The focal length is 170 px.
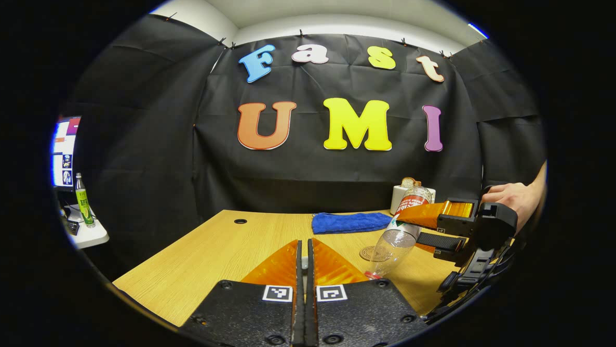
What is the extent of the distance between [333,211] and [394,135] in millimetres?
510

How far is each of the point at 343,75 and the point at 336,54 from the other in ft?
0.673

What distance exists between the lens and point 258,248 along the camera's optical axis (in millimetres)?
384

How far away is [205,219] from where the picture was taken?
2.310 feet

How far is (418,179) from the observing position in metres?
0.701

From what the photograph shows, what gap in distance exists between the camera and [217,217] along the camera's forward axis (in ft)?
1.871

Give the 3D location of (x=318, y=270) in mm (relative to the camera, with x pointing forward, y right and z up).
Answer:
(97, 7, -78)

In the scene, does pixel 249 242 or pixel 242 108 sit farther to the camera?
pixel 242 108

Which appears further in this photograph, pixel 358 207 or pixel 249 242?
pixel 358 207

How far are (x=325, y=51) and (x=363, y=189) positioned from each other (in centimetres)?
90.7

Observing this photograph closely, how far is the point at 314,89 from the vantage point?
72.5 centimetres

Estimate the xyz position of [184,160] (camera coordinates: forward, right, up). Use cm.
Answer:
(62.6, -59.5, 6.8)

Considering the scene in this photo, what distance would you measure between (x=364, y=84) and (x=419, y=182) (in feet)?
1.997

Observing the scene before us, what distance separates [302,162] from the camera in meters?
0.709

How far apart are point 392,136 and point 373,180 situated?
0.852 ft

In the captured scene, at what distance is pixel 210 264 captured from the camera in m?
0.272

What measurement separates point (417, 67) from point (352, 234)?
113.2 centimetres

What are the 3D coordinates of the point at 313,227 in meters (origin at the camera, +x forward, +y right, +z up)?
(0.541, 0.019, -0.213)

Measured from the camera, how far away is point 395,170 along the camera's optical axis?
703 millimetres

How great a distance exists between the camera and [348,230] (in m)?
0.522
